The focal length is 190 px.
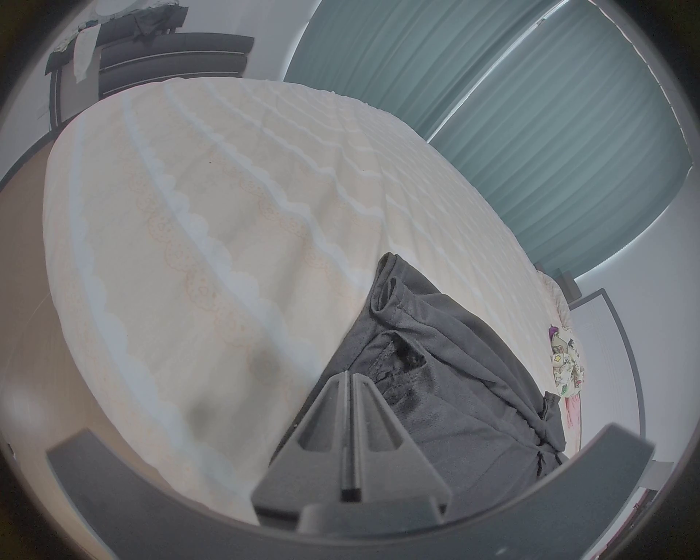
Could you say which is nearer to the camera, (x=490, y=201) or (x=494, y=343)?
(x=494, y=343)

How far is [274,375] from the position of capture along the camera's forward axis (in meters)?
0.09

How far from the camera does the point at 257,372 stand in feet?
0.28

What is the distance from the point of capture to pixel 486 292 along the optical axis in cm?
28.1

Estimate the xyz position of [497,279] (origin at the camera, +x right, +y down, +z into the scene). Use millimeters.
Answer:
(329, -2, 352)

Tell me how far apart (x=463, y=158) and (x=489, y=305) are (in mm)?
1443

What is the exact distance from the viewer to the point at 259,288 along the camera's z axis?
107 mm

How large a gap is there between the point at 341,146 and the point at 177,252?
0.28m

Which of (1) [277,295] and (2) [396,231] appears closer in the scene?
(1) [277,295]

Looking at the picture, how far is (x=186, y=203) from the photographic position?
0.10 metres

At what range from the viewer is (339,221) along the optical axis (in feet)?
0.57

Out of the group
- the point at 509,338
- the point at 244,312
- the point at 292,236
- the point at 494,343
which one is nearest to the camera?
the point at 244,312

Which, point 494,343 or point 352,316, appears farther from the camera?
point 494,343

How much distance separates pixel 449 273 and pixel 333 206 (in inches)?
6.78

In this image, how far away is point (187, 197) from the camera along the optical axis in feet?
0.35

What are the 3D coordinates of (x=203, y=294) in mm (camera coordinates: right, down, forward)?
(-80, 8, 88)

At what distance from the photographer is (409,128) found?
89.9cm

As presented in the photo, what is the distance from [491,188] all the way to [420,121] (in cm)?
75.0

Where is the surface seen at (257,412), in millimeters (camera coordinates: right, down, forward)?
(-45, 65, 76)

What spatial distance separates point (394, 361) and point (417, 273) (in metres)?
0.08

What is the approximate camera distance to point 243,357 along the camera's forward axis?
0.281ft

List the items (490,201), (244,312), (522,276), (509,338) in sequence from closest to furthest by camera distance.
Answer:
(244,312), (509,338), (522,276), (490,201)

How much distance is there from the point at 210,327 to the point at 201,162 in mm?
149
